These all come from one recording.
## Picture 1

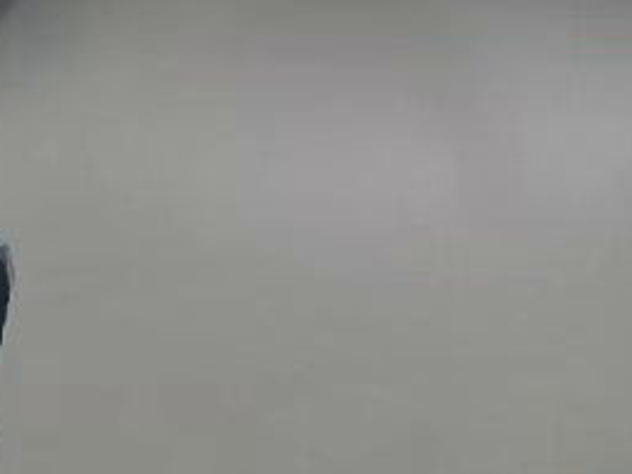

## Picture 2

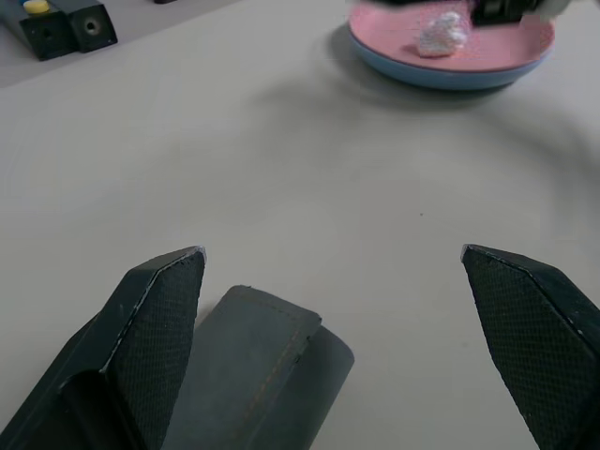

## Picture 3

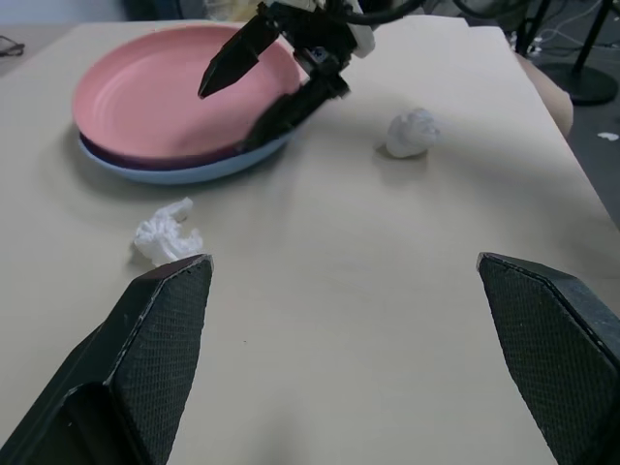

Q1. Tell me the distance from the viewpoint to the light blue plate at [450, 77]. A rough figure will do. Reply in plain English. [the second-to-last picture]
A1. Its depth is about 12 inches.

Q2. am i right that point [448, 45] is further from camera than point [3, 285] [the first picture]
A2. Yes.

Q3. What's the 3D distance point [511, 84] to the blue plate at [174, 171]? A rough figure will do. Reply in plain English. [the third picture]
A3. About 13 inches, straight-line.

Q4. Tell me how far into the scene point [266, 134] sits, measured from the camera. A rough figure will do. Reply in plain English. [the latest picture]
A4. Roughly 11 inches from the viewpoint.

